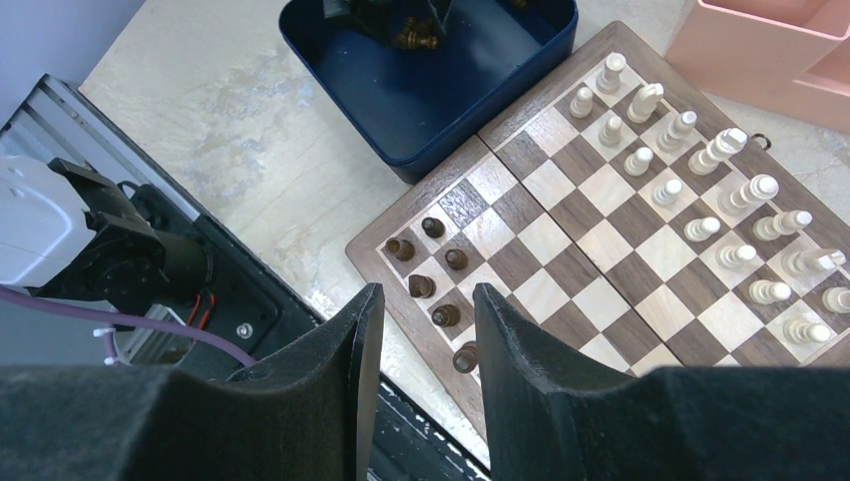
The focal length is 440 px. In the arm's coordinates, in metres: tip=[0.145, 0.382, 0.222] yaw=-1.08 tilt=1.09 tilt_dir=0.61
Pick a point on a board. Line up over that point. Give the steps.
Board: pixel (558, 227)
Spot straight below the gripper: (484, 311)
Error right in the picture ≈ 0.057 m
Error up in the picture ≈ 0.062 m
Picture right, in the arm's axes = (cos(yaw), sin(yaw)) = (cos(-1.08), sin(-1.08)) = (0.471, -0.882)
Picture up, in the arm's axes = (-sin(yaw), cos(yaw)) = (0.882, 0.471)
Move = error right × picture right + error up × picture up = 0.057 × (0.471, -0.882) + 0.062 × (0.882, 0.471) = (0.082, -0.021) m
Target = tip + move = (0.145, 0.382) + (0.082, -0.021) = (0.227, 0.361) m
Length of the move = √(0.082² + (-0.021)²) = 0.085 m
Lined up before moving (within 0.02 m)? 0.085 ≥ 0.02, so no
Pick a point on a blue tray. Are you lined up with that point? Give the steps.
Blue tray: pixel (417, 97)
Spot straight below the gripper: (484, 311)
Error right in the picture ≈ -0.057 m
Error up in the picture ≈ 0.190 m
Picture right, in the arm's axes = (cos(yaw), sin(yaw)) = (cos(-1.08), sin(-1.08)) = (0.471, -0.882)
Picture up, in the arm's axes = (-sin(yaw), cos(yaw)) = (0.882, 0.471)
Move = error right × picture right + error up × picture up = -0.057 × (0.471, -0.882) + 0.190 × (0.882, 0.471) = (0.141, 0.140) m
Target = tip + move = (0.145, 0.382) + (0.141, 0.140) = (0.286, 0.522) m
Length of the move = √(0.141² + 0.140²) = 0.199 m
Lined up (within 0.02 m)? 0.199 ≥ 0.02, so no
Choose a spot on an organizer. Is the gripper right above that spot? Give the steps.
Organizer: pixel (760, 50)
Spot straight below the gripper: (484, 311)
Error right in the picture ≈ 0.187 m
Error up in the picture ≈ 0.165 m
Picture right, in the arm's axes = (cos(yaw), sin(yaw)) = (cos(-1.08), sin(-1.08)) = (0.471, -0.882)
Picture up, in the arm's axes = (-sin(yaw), cos(yaw)) = (0.882, 0.471)
Move = error right × picture right + error up × picture up = 0.187 × (0.471, -0.882) + 0.165 × (0.882, 0.471) = (0.234, -0.087) m
Target = tip + move = (0.145, 0.382) + (0.234, -0.087) = (0.379, 0.295) m
Length of the move = √(0.234² + (-0.087)²) = 0.250 m
Lined up (within 0.02 m)? 0.250 ≥ 0.02, so no
